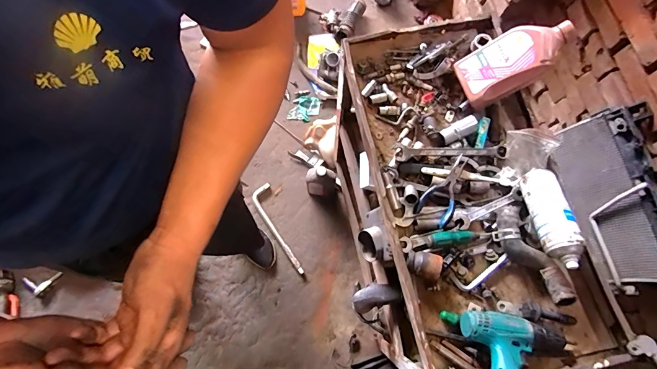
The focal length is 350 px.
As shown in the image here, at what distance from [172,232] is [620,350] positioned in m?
0.755

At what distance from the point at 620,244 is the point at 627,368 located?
0.412 m

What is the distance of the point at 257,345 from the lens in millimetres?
1282

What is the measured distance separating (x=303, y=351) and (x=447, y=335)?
30.42 inches

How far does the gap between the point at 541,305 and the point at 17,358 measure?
762mm

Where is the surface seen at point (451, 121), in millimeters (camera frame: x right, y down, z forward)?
(277, -143, 796)

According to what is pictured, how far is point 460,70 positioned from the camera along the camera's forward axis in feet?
2.513

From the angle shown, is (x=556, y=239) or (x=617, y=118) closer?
(x=556, y=239)

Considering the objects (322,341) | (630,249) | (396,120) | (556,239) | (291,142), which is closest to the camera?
(556,239)

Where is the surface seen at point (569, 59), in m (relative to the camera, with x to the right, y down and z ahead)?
(0.720, -0.374, 1.055)

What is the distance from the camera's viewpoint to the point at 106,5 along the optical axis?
196mm

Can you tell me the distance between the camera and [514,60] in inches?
28.15

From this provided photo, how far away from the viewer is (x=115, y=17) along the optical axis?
205mm

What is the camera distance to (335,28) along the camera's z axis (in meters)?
1.676

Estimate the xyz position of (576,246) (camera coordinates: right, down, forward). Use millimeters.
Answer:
(417, 105, 594)

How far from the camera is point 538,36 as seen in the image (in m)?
0.687

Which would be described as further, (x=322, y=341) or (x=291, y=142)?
(x=291, y=142)

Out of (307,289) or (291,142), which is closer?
(307,289)

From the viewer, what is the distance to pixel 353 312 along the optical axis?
4.274 ft

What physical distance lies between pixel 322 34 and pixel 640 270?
145.8 centimetres

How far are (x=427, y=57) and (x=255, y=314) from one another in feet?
3.459

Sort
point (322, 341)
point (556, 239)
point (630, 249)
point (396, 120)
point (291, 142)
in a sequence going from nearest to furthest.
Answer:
point (556, 239) → point (396, 120) → point (630, 249) → point (322, 341) → point (291, 142)

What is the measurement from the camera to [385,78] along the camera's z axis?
81.6 cm
